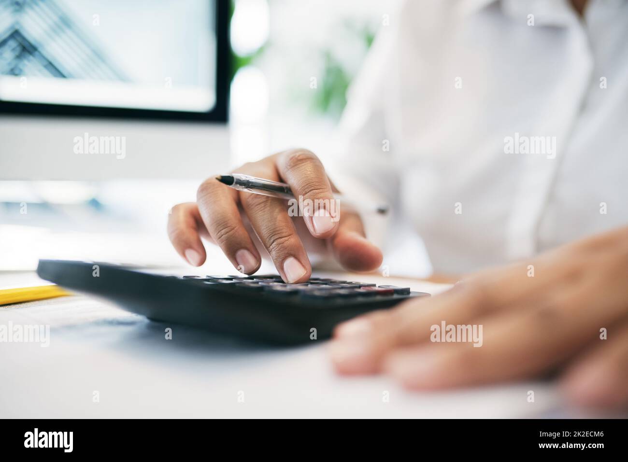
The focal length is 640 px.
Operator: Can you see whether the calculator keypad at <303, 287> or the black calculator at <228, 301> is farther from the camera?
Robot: calculator keypad
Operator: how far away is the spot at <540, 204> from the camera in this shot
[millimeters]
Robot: 531
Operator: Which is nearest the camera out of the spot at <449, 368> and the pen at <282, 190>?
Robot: spot at <449, 368>
